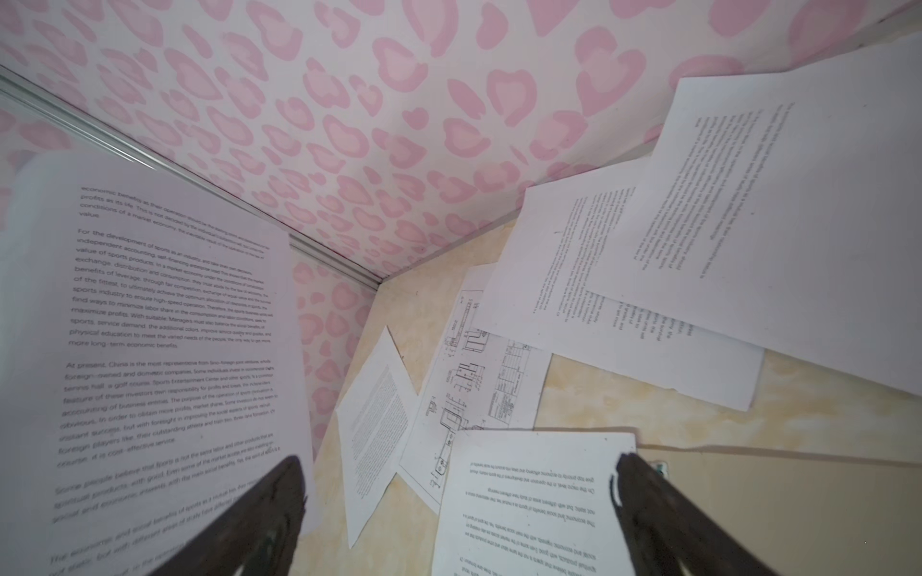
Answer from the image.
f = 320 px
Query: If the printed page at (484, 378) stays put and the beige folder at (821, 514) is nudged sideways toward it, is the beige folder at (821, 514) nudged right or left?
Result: left
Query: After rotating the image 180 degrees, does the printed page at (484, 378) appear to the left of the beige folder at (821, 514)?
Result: no
